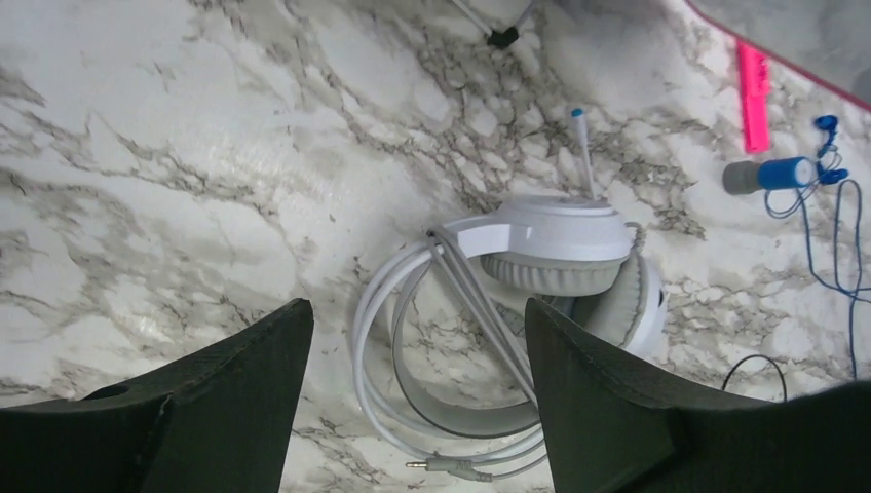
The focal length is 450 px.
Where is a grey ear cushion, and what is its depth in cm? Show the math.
Position in the image: (558, 277)
Endpoints: (486, 272), (615, 278)
Apparent span = √((615 − 486)² + (278 − 272)²) = 129 px
Actual span ≈ 8.2 cm
Distance = focal length × actual span / apparent span = 450 × 8.2 / 129 = 28.6 cm
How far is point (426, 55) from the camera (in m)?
0.332
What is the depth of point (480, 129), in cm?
34.9
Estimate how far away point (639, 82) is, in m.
0.397
